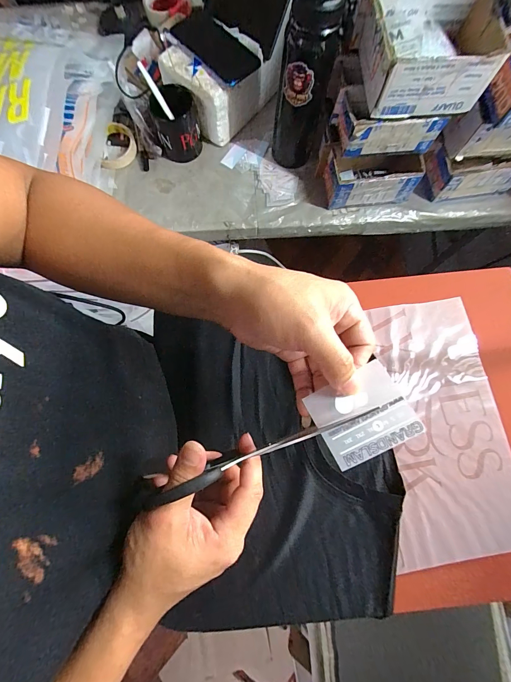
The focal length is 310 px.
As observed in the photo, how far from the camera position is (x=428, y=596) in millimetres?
353

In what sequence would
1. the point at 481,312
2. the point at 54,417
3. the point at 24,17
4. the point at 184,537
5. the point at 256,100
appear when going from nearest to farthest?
the point at 54,417 < the point at 184,537 < the point at 481,312 < the point at 256,100 < the point at 24,17

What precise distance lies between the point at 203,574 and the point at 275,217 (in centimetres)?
56.9

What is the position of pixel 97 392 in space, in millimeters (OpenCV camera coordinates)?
(-119, 39, 234)

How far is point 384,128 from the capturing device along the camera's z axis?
48.5cm

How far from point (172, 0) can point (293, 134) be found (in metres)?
0.428

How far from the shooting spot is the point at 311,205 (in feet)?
2.031

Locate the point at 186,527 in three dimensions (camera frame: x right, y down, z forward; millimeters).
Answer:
(-48, 129, 217)

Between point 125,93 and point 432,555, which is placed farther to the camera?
point 125,93

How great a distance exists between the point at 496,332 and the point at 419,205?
321 millimetres

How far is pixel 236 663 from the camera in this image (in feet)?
3.655

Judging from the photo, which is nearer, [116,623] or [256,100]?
[116,623]

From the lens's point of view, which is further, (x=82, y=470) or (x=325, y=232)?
(x=325, y=232)

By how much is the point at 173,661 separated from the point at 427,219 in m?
1.606

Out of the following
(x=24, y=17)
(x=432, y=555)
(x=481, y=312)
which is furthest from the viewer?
(x=24, y=17)

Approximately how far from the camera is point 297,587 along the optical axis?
1.165 feet

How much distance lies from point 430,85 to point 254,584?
0.668m

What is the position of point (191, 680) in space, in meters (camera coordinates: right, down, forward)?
(-0.224, 1.186, 1.091)

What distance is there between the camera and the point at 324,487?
0.377m

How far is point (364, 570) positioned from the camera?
0.360 m

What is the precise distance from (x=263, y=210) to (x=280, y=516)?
20.71 inches

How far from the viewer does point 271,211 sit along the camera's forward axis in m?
0.614

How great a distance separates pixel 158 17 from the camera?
664 millimetres
